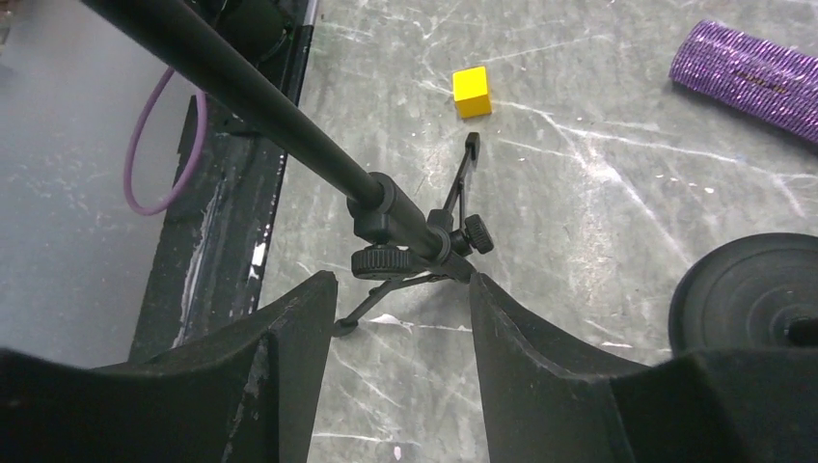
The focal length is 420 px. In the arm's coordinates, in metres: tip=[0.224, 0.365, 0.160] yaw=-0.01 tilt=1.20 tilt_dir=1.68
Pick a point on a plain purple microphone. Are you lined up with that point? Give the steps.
Plain purple microphone: pixel (734, 67)
Spot straight below the gripper: (400, 282)
Offset right in the image ≈ 0.169 m
Offset up in the image ≈ 0.141 m
Image right, in the arm's axes = (cos(yaw), sin(yaw)) = (cos(-0.01), sin(-0.01)) = (1.000, -0.010)
Image up, in the arm's axes = (-sin(yaw), cos(yaw)) = (0.010, 1.000)
Move = offset right × image right + offset up × image up = 0.169 × (1.000, -0.010) + 0.141 × (0.010, 1.000) = (0.170, 0.139) m
Target = tip + move = (0.224, 0.365) + (0.170, 0.139) = (0.394, 0.504) m
Distance to move = √(0.170² + 0.139²) = 0.220 m
Lined up (within 0.02 m)? 0.220 ≥ 0.02, so no
